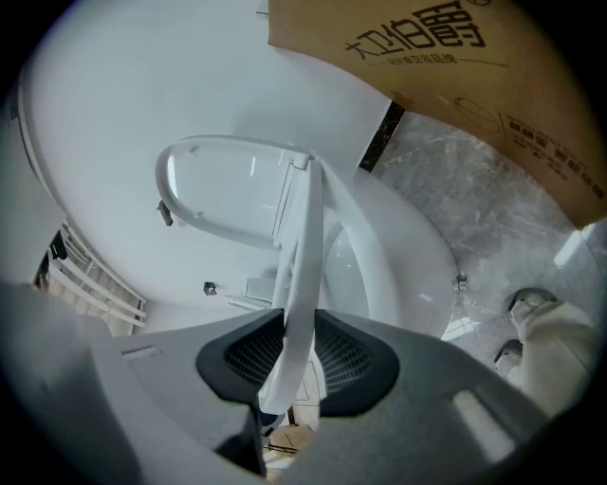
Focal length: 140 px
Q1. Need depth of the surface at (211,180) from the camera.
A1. approx. 40.5 cm

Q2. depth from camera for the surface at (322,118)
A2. approx. 50.4 cm

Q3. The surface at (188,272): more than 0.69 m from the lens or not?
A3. yes

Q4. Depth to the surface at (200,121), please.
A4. approx. 41.3 cm

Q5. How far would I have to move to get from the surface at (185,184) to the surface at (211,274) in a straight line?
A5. approx. 94.4 cm

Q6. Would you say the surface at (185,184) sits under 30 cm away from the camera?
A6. no

